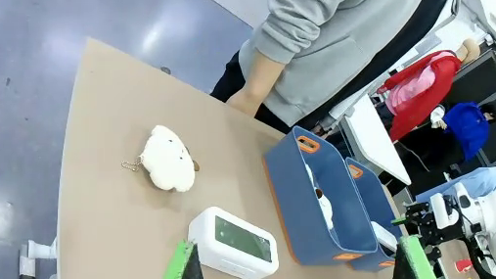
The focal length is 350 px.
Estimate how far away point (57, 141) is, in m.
1.145
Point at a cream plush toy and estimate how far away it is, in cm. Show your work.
Location: (166, 160)
Endpoints: (149, 138), (187, 189)
Size in the image = √((187 − 149)² + (189 − 138)²) = 64 px
True size ≈ 9.0 cm
Depth = focal length × true size / size in the image = 350 × 9.0 / 64 = 49.2 cm
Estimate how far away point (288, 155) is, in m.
0.697
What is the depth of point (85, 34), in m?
1.533
